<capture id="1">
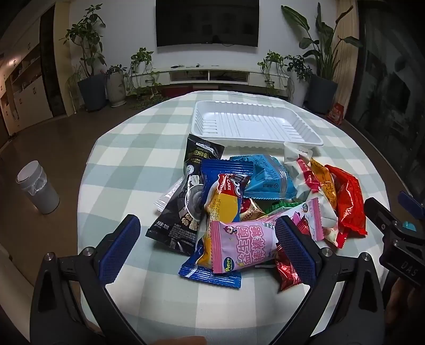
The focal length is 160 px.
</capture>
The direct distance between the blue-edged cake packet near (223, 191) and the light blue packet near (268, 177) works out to 7.1 centimeters.
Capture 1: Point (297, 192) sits 21.8 centimeters from the camera.
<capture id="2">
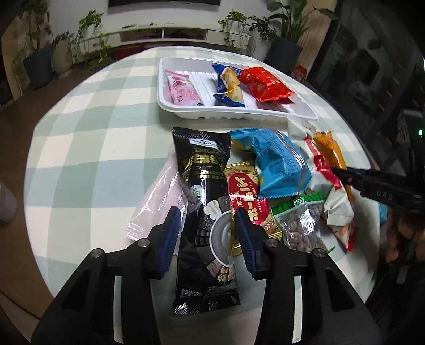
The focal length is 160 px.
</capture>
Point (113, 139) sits 19.6 centimeters from the camera.
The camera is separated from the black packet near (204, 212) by 10.7 centimeters.
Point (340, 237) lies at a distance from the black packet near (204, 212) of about 20.6 centimeters.
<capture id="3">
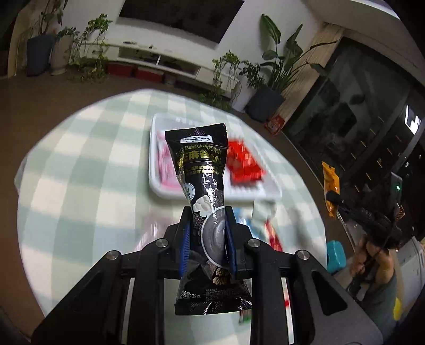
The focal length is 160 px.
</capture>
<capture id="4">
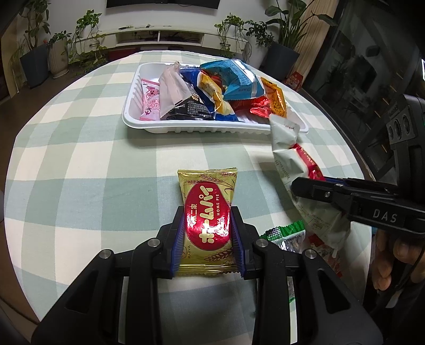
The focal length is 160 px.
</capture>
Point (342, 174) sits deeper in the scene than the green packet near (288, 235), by 12.6 centimeters.
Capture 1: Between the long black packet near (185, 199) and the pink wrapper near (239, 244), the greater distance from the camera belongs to the long black packet.
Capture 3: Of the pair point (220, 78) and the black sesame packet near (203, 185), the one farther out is point (220, 78).
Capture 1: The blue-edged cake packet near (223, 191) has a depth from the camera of 18.1 centimeters.
